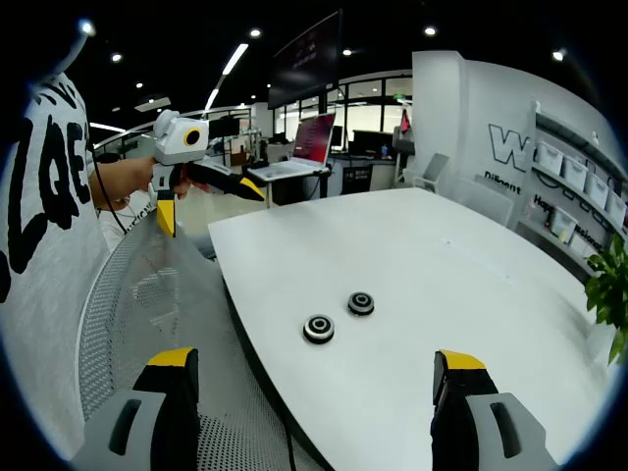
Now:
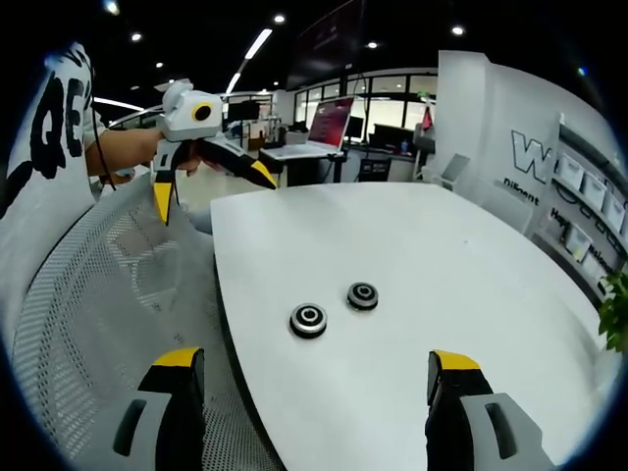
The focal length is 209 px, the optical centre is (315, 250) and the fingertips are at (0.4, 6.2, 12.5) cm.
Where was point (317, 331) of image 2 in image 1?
[327, 337]
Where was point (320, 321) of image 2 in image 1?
[328, 328]
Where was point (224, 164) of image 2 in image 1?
[213, 183]
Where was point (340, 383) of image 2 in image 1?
[351, 381]
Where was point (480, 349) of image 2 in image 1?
[475, 343]
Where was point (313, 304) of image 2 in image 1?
[321, 315]
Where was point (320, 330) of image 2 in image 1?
[329, 336]
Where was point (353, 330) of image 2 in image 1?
[357, 334]
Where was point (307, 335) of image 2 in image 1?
[319, 341]
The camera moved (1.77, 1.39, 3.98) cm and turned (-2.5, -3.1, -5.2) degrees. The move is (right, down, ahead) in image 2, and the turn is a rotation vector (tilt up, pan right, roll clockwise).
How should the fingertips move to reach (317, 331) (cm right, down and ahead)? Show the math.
Match in image 1: (327, 337)
Lens distortion: small
With the camera's turn undone = (327, 337) rotated by (2.5, 3.1, 5.2) degrees = (331, 328)
Disparity in x = 331 − 317 = 14 px
Pixels from centre = 331 − 315 = 16 px
Depth = (focal length × move right − pixels from centre × move ahead) / disparity = (209 × 1.77 − 16 × 3.98) / 14 = (369.93 − 63.68) / 14 = 306.25 / 14 = 21.9 cm
Right of the camera ≈ 0.2 cm
Down from the camera ≈ 8.9 cm
Offset = (right, down, depth) − fingertips = (0.2, 8.9, 21.9) − (0.4, 6.2, 12.5) = (-0.2, 2.7, 9.4) cm
If I closed now, would that point be between the fingertips? no
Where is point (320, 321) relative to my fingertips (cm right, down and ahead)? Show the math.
Match in image 1: (328, 328)
Lens distortion: too large to triangulate
Depth by eye ≈ 22.9 cm
Right of the camera ≈ 0.5 cm
Down from the camera ≈ 8.1 cm
Offset = (right, down, depth) − fingertips = (0.5, 8.1, 22.9) − (0.4, 6.2, 12.5) = (0.1, 1.9, 10.4) cm
If I closed now, would that point be between the fingertips? no
